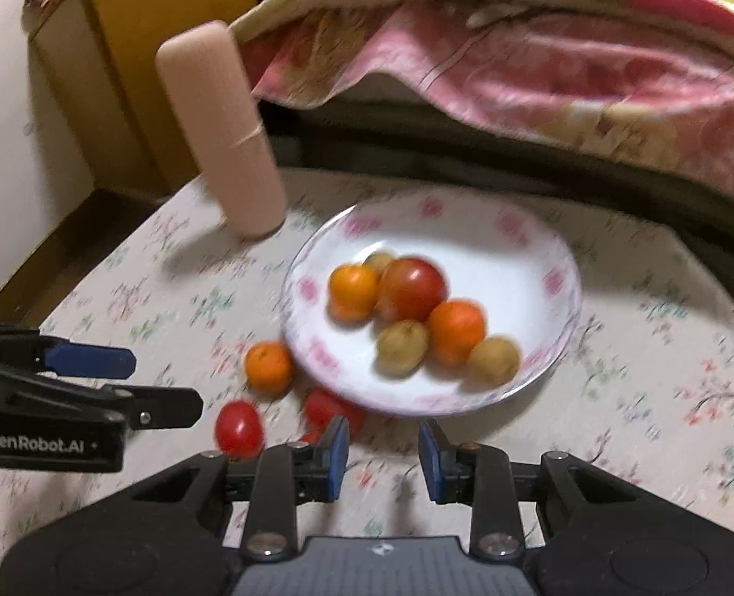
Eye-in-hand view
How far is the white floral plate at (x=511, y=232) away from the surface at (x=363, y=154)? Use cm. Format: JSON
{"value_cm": 14.0}

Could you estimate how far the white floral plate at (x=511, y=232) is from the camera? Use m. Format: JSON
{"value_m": 0.264}

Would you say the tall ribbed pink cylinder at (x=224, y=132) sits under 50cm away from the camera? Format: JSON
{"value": true}

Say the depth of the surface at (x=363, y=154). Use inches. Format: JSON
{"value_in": 12.6}

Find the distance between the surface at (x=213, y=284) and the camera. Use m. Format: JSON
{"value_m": 0.313}

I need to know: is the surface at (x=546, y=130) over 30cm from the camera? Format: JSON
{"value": false}

